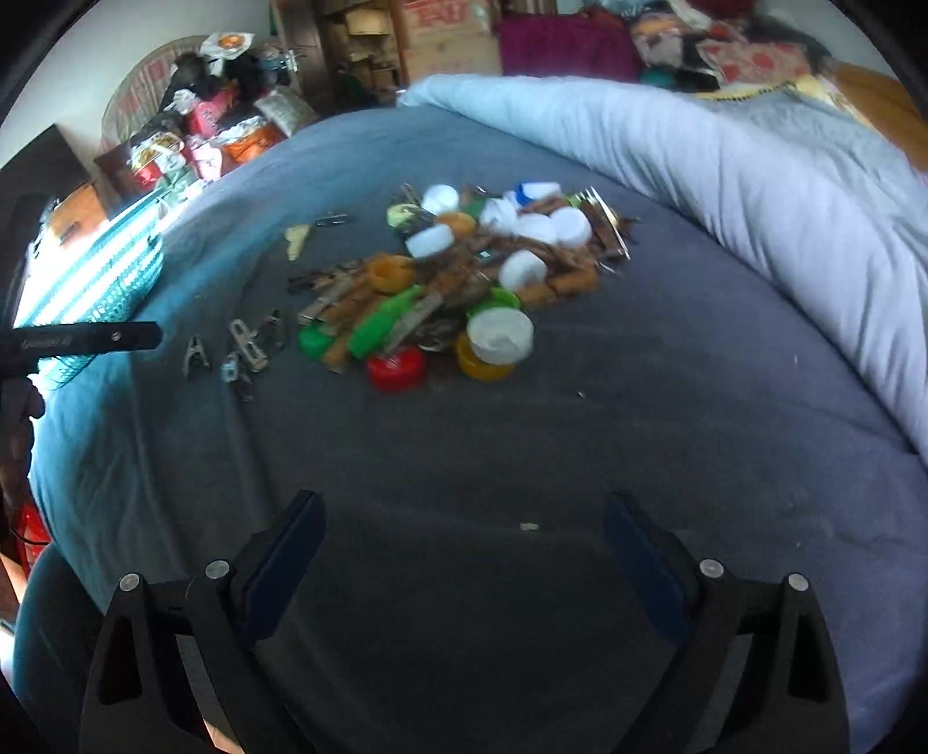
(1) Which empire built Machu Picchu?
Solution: The Inca Empire built Machu Picchu.
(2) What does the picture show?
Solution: A gripper's two dark fingers reach over a bed with a dark sheet, where a pile of colorful bottle caps, brown pieces and clips lies, with a cluttered room behind.
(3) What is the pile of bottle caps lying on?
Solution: The pile of bottle caps is on a dark bluish-grey sheet.
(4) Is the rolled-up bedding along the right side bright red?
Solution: No, it's pale bluish-white.
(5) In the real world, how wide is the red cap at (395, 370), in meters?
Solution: 0.019
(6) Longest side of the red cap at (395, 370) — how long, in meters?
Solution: 0.030
